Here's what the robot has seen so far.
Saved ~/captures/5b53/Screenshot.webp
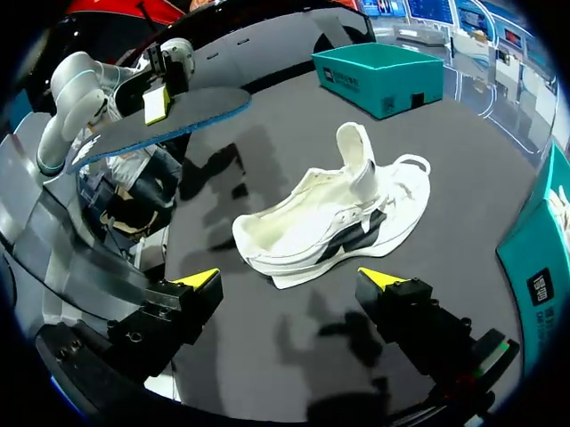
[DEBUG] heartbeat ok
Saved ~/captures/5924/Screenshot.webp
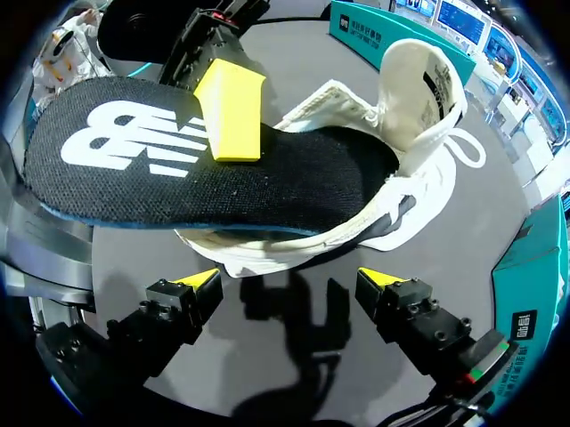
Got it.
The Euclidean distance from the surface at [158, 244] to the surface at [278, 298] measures 15.3 cm.
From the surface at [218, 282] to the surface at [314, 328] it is 10.3 cm.
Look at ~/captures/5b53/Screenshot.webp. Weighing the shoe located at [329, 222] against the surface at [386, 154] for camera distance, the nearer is the shoe located at [329, 222].
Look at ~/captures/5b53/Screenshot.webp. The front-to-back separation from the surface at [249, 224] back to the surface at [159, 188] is 89.4 cm.
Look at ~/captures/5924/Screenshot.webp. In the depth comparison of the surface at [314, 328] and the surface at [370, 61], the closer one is the surface at [314, 328].
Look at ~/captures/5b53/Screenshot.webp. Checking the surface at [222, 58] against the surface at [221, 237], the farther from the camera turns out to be the surface at [222, 58].
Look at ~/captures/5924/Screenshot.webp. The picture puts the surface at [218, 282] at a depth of 11.1 cm.
